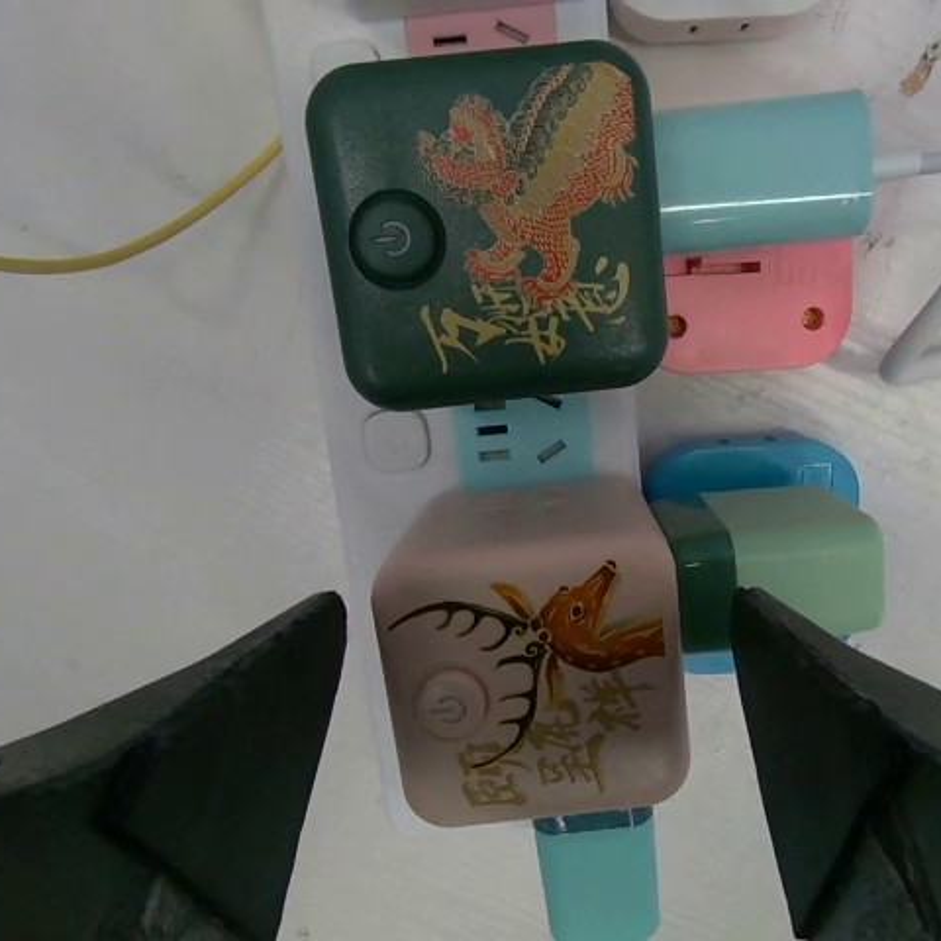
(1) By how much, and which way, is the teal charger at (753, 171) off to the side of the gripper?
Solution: 4.0 centimetres to the right
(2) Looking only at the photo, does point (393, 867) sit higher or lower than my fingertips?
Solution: Lower
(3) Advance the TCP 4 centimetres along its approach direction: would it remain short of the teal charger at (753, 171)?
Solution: Yes
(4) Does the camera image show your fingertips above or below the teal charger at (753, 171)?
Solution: Below
